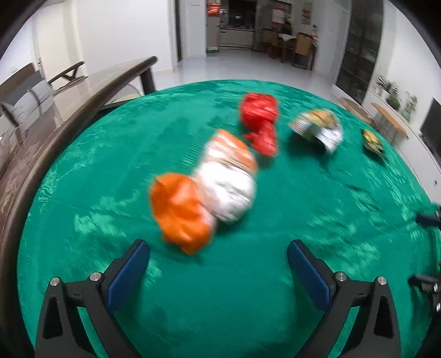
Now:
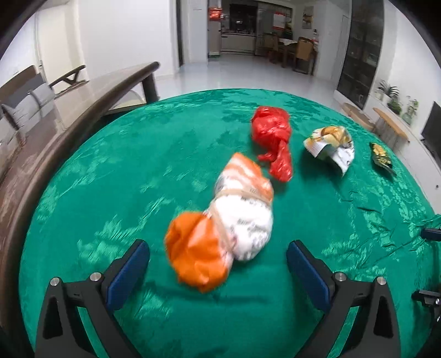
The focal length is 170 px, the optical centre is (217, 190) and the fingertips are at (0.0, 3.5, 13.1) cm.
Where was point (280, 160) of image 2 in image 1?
[265, 137]
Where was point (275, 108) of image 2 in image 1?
[263, 95]
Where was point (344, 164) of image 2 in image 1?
[329, 143]
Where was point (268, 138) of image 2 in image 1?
[254, 119]
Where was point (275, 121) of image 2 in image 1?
[261, 104]
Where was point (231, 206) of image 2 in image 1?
[213, 171]
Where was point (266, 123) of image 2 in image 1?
[253, 106]
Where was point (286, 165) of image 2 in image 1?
[271, 142]
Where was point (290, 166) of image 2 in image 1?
[275, 143]
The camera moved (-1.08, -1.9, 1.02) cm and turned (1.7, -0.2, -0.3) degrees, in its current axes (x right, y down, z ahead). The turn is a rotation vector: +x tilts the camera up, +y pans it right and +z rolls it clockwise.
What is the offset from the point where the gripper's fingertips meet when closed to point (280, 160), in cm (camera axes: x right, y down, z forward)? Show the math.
Same point in image 1: (265, 137)
Lens distortion: too large to triangulate
Estimated depth ≈ 14.4 cm
Right of the camera ≈ 5.7 cm
Down from the camera ≈ -2.7 cm
Offset = (right, down, depth) − fingertips = (5.7, -2.7, 14.4) − (0.0, 3.5, 13.1) = (5.7, -6.2, 1.3) cm
Is that point where the fingertips would close? no
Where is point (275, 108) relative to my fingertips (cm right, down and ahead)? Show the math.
Same point in image 1: (263, 95)
Lens distortion: large, but it mostly cancels out here
With the camera's turn undone = (263, 95) rotated by (-1.7, 0.2, 0.3) degrees = (263, 102)
Shift in x = 263 − 275 = -12 px
Pixels from centre = 263 − 217 = 46 px
Depth = (focal length × move right − pixels from centre × move ahead) ÷ shift = (170 × (-1.08) − 46 × 1.02) ÷ (-12) = (-183.6 − 46.92) ÷ (-12) = -230.52 ÷ (-12) = 19.2 cm
Right of the camera ≈ 7.5 cm
Down from the camera ≈ -10.6 cm
Offset = (right, down, depth) − fingertips = (7.5, -10.6, 19.2) − (0.0, 3.5, 13.1) = (7.5, -14.1, 6.1) cm
Is that point where the fingertips would close? no
